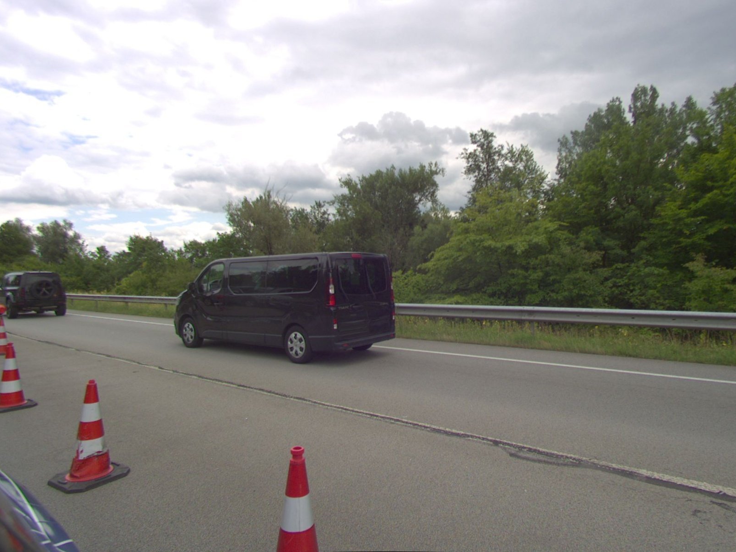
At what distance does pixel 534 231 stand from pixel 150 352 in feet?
40.0

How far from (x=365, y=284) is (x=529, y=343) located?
13.6 feet

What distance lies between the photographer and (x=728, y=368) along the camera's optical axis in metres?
6.67

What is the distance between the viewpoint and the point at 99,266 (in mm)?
55625

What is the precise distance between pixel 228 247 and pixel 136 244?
1932cm

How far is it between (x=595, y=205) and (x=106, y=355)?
584 inches

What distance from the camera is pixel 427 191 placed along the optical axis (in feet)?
247

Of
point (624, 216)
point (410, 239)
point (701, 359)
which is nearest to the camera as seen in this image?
point (701, 359)

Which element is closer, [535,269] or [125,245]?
[535,269]

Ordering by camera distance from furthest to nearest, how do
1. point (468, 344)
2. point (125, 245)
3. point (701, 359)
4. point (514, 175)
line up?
point (125, 245) → point (514, 175) → point (468, 344) → point (701, 359)

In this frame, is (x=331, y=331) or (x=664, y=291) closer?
(x=331, y=331)

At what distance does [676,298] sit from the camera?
12.5 meters

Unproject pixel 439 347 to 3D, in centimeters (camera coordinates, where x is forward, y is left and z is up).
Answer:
(972, -154, -147)

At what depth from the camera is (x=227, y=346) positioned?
33.6ft

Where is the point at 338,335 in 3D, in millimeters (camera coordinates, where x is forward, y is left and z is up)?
(7344, 460, -921)

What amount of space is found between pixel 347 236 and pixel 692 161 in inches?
1903

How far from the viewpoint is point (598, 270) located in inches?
564

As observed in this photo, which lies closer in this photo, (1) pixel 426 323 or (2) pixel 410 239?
(1) pixel 426 323

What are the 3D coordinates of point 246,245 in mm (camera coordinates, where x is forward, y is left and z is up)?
(45436, 11762, 2837)

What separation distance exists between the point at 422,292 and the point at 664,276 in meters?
8.64

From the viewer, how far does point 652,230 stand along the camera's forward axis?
626 inches

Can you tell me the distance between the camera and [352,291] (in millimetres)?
7034

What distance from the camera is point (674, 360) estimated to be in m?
7.53
